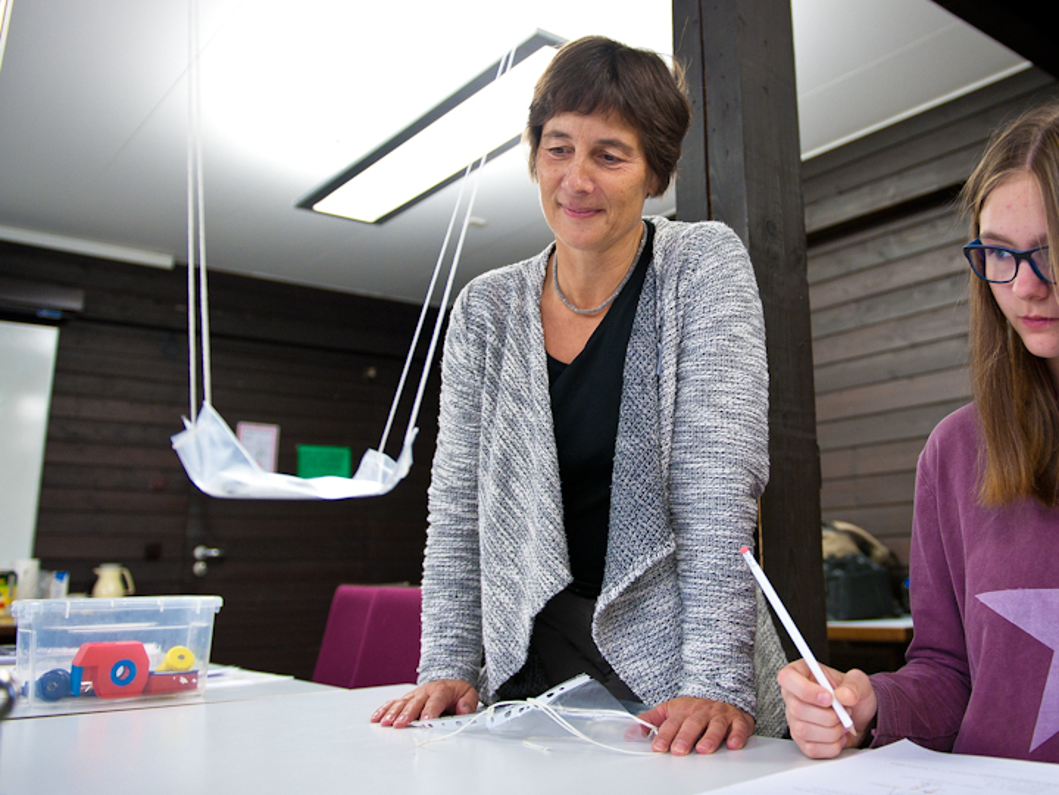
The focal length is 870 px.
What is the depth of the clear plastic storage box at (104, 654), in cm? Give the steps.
Endpoints: (16, 652), (211, 647)
Actual size ≈ 29.1 cm
Apparent size = √((211 − 16)² + (652 − 647)²) = 195 px
Distance from the camera = focal length × actual size ÷ apparent size = 870 × 29.1 ÷ 195 = 129.8 cm
